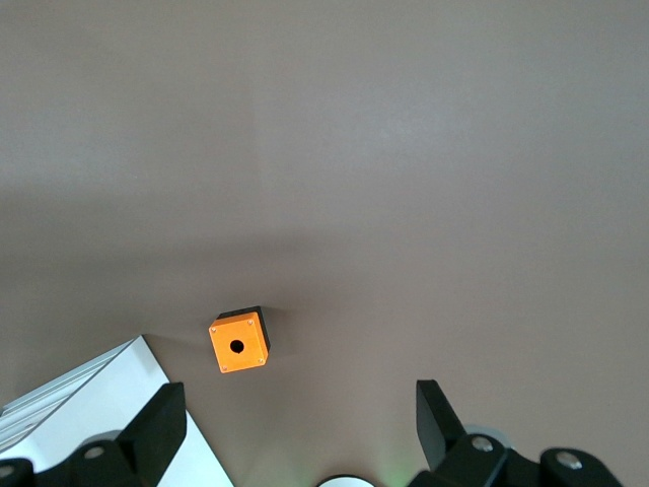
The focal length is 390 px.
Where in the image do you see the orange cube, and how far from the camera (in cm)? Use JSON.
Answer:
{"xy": [239, 344], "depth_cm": 60.9}

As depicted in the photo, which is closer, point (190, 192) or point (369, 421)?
point (190, 192)

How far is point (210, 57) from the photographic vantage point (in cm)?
58.7

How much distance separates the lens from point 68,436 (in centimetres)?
43.6

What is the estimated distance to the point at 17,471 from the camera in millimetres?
96

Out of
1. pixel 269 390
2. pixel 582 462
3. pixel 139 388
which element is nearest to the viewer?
pixel 582 462

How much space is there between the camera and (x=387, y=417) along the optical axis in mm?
687

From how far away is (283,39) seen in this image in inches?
22.88

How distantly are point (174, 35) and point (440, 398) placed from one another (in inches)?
25.17

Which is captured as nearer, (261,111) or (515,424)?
(261,111)

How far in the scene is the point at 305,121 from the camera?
23.67 inches

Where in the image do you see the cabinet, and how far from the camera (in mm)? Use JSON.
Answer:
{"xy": [91, 391], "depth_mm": 498}

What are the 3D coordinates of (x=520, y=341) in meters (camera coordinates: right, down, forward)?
(0.327, 0.163, 0.658)

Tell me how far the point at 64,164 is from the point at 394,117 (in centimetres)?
52.6

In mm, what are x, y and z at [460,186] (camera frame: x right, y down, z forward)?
(210, -92, 614)

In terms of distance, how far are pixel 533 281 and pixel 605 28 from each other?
389 mm

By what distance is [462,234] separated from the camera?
2.060 ft

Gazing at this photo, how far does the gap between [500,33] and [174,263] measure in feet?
2.016

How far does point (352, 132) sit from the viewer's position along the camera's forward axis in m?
0.603
